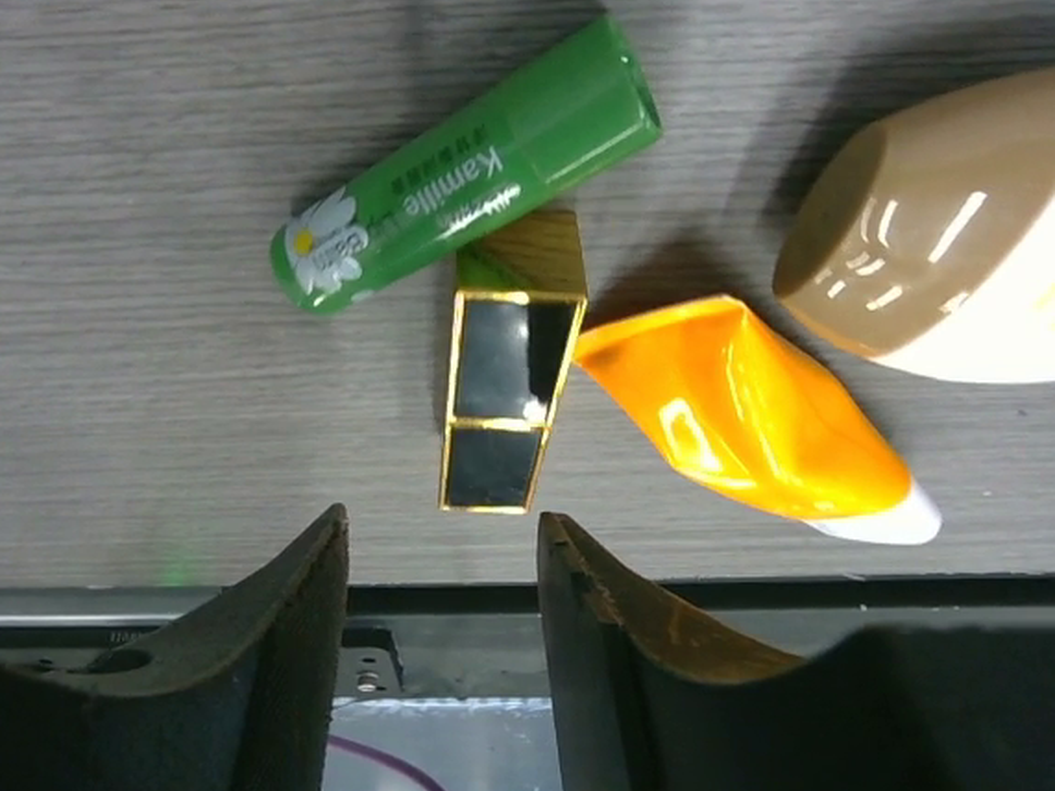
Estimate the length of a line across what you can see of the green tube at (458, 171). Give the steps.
Real span ≈ 1.8 cm
Edges: (434, 127), (492, 230)
Apparent span = √((492 − 434)² + (230 − 127)²) = 118 px
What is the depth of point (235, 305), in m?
0.153
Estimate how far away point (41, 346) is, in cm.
16.3
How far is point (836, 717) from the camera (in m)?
0.043
